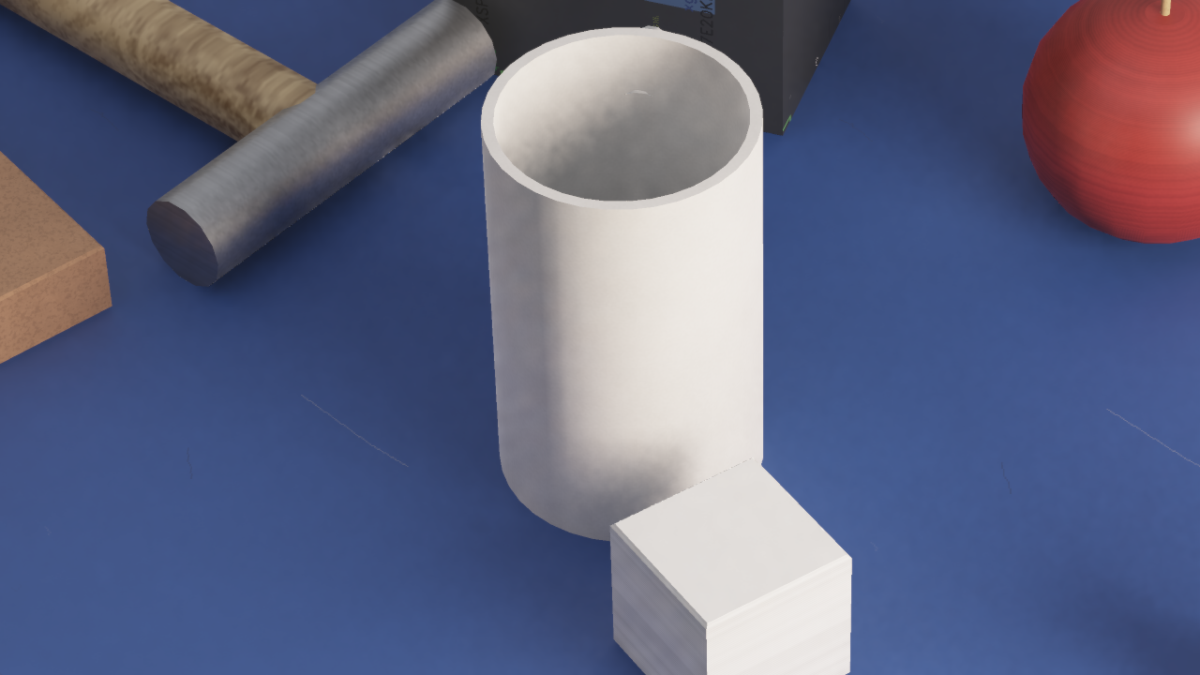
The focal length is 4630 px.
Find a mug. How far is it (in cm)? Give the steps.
Pixel: (623, 283)
Endpoints: (616, 27), (643, 509)
Span in pixels = √((643 − 616)² + (509 − 27)²) = 483 px
True span ≈ 12.1 cm
Distance = focal length × true span ÷ span in pixels = 4630 × 12.1 ÷ 483 = 116.0 cm
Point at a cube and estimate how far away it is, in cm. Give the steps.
Pixel: (730, 583)
Endpoints: (611, 566), (850, 566)
Span in pixels = 850 − 611 = 239 px
True span ≈ 5.9 cm
Distance = focal length × true span ÷ span in pixels = 4630 × 5.9 ÷ 239 = 114.3 cm
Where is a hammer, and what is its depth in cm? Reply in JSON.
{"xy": [270, 112], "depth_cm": 125.4}
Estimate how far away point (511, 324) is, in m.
1.13
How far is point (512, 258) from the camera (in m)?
1.11
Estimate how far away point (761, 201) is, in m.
1.12
